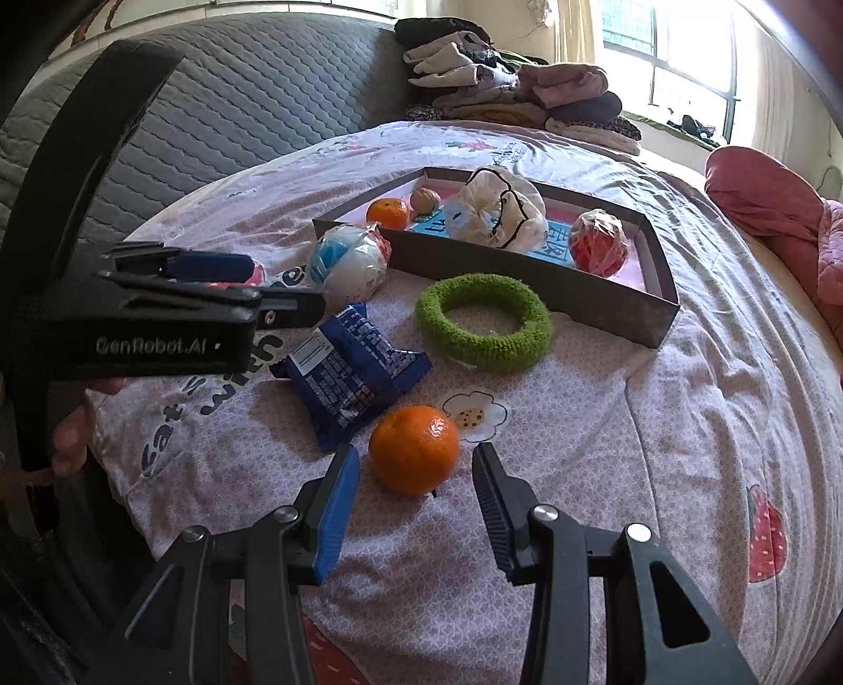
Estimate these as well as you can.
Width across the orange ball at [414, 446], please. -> 1.4 inches
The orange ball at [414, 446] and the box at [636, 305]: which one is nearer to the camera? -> the orange ball
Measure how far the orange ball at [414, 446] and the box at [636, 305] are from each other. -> 6.6 inches
